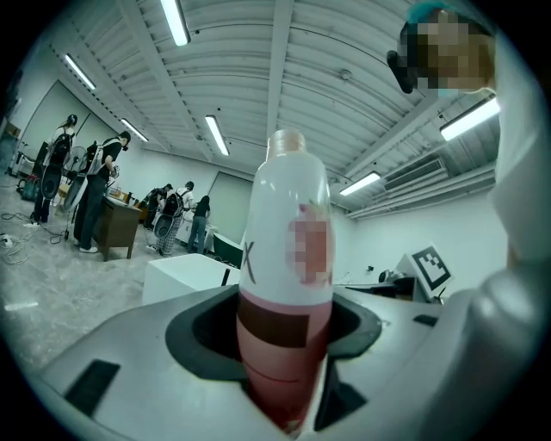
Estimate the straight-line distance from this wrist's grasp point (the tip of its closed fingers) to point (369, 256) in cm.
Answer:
412.8

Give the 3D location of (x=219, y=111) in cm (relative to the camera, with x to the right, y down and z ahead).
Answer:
(-109.2, -216.4, 201.0)

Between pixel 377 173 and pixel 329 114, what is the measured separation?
1.352 m

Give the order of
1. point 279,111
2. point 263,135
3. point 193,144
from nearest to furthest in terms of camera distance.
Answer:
point 279,111, point 263,135, point 193,144

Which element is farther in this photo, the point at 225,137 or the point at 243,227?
the point at 243,227

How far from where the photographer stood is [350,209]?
13.481 feet

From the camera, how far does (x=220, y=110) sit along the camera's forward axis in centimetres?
198.3

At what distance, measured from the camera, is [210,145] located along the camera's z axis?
130.90 inches

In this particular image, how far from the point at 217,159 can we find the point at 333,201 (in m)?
4.164

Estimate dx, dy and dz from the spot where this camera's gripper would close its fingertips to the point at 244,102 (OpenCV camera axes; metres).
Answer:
(-0.509, -2.064, 1.629)

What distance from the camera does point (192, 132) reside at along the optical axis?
8.165ft

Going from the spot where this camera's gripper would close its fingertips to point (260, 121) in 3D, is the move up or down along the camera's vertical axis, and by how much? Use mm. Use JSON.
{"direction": "up", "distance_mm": 1937}

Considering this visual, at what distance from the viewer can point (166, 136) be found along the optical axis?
10.242ft

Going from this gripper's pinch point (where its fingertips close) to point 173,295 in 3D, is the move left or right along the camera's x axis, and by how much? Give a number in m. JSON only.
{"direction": "left", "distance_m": 0.719}

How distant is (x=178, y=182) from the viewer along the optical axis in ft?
12.799

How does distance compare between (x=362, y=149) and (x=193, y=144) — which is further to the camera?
(x=193, y=144)

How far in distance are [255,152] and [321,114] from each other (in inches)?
77.82

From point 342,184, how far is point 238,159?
10.361 feet

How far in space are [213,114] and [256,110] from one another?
3.263 ft

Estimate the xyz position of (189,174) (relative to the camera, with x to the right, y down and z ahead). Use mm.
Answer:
(-2994, -1647, 4000)

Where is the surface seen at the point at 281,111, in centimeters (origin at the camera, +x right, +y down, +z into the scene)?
(12.4, -180.6, 177.6)

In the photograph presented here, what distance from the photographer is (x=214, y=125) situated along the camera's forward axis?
6.527 feet

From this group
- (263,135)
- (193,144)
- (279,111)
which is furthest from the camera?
(193,144)

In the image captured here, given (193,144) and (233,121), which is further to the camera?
(193,144)

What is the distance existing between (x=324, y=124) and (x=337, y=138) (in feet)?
1.180

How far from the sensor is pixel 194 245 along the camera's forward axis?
10.370 ft

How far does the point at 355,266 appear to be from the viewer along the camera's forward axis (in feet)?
11.308
